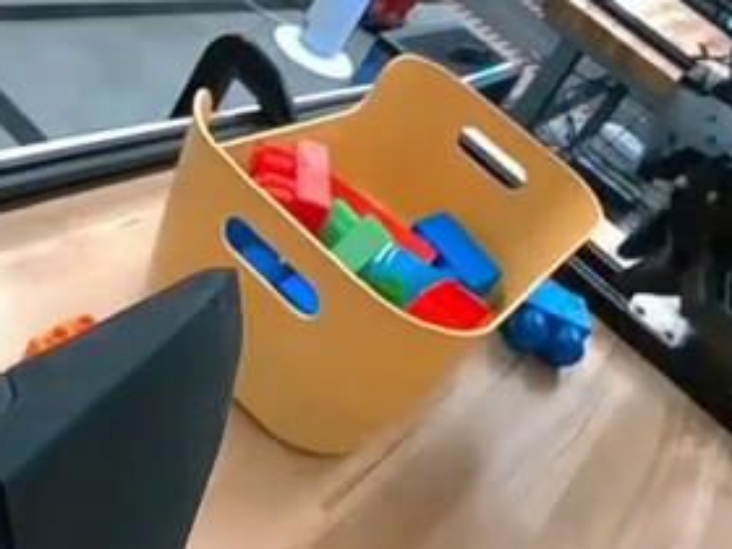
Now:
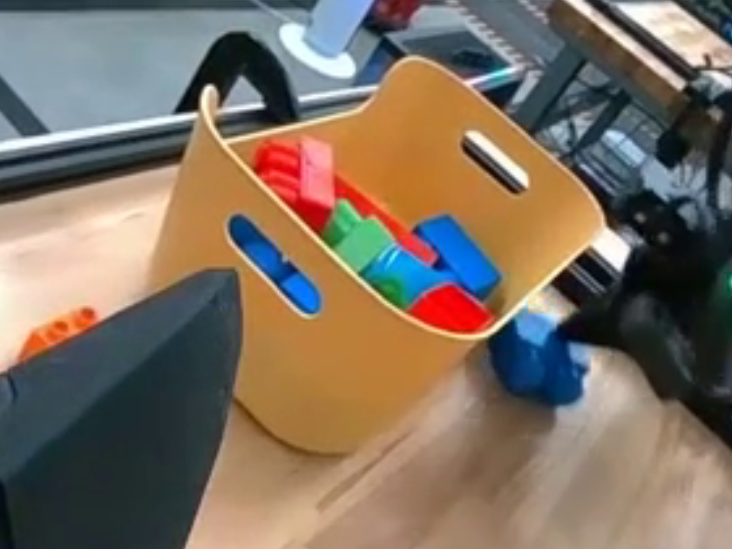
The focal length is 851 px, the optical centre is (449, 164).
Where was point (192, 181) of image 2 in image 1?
[187, 185]
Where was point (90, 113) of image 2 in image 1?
[86, 120]
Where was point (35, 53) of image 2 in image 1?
[30, 62]
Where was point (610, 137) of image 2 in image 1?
[609, 129]
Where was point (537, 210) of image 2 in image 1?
[535, 205]
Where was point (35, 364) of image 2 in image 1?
on the gripper
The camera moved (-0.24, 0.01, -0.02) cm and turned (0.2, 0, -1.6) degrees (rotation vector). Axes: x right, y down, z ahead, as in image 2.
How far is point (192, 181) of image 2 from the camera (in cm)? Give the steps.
Same point in image 1: (187, 185)
Lens distortion: small
Without the rotation = (187, 185) rotated by (-0.2, 0, 1.6) degrees = (186, 181)
Shift in x = 186 - 192 = -6 px, too small to triangulate
Depth by eye ≈ 40.2 cm
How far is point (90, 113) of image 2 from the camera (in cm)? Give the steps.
Same point in image 1: (86, 120)
Lens distortion: small
Without the rotation = (86, 120) rotated by (-0.2, 0, 1.6) degrees = (87, 113)
Shift in x = 87 - 90 = -3 px, too small to triangulate
Depth by eye ≈ 201.9 cm
